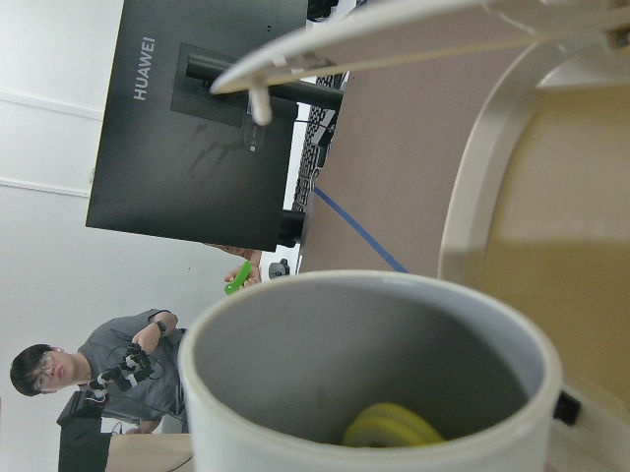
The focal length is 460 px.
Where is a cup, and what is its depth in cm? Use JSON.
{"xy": [283, 361], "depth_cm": 14.5}
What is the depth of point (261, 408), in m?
0.14
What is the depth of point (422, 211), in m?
0.45
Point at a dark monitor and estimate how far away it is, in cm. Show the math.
Location: (189, 171)
Edges: (106, 101), (293, 126)
Apparent size = √((293 - 106)² + (126 - 101)²) = 189 px
Real size ≈ 31.2 cm
Distance = focal length × real size / apparent size = 460 × 31.2 / 189 = 75.9 cm
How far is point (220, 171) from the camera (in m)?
0.79
